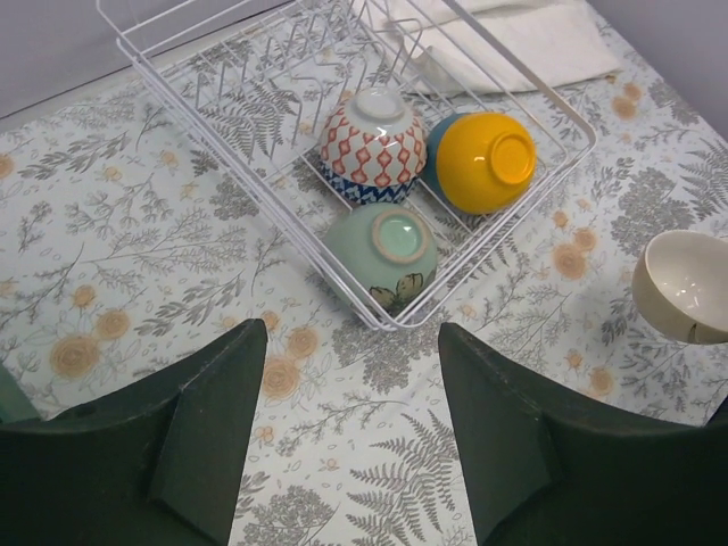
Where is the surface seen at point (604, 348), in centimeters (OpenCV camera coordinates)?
(28.5, 8.1, 50.5)

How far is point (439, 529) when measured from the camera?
410 millimetres

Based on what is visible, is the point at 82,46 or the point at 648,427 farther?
the point at 82,46

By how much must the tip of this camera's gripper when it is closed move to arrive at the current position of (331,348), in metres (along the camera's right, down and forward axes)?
(-0.022, 0.053, 0.295)

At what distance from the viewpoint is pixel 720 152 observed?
25.50 inches

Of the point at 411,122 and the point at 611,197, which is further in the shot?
the point at 611,197

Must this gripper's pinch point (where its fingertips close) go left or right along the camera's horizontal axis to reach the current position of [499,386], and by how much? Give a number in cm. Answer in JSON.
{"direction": "right", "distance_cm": 3.1}

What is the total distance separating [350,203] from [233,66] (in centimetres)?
22.5

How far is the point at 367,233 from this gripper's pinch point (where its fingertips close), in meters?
0.26

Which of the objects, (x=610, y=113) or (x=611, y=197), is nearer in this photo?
(x=611, y=197)

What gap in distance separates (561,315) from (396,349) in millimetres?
202

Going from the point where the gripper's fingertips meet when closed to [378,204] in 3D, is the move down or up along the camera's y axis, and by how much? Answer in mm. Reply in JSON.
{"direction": "up", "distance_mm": 89}

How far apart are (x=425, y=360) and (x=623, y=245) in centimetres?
31.1

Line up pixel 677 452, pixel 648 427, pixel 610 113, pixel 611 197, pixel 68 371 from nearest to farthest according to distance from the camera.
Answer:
pixel 677 452 < pixel 648 427 < pixel 68 371 < pixel 611 197 < pixel 610 113

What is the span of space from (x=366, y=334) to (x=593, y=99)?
486mm

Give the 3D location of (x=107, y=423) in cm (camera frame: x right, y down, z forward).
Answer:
(-3.6, 2.2, 6.5)

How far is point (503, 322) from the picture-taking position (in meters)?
0.49

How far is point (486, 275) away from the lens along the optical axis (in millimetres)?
505

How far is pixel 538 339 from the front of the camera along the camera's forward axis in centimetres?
49.2

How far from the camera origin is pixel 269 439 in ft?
1.33

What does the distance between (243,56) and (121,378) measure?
1.286 feet

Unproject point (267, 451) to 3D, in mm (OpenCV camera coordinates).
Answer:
(-79, 158, 403)

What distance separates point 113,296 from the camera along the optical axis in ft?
1.38

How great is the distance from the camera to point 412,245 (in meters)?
0.41

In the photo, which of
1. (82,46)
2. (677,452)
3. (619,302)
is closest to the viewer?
(677,452)

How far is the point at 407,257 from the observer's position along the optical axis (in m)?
0.40

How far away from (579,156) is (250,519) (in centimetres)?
57.5
